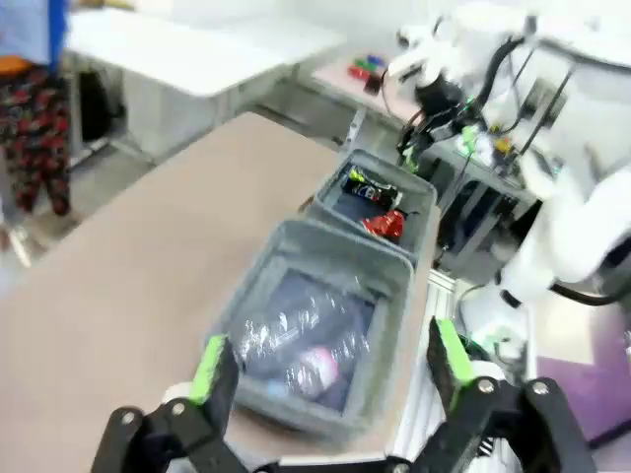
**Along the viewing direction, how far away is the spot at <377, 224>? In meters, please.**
~0.7 m.

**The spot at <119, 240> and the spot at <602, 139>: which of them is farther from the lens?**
The spot at <602, 139>.

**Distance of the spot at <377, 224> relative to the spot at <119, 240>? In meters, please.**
~0.5 m.

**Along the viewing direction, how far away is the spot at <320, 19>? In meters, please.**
~2.9 m.

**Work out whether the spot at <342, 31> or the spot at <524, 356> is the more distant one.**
The spot at <342, 31>.

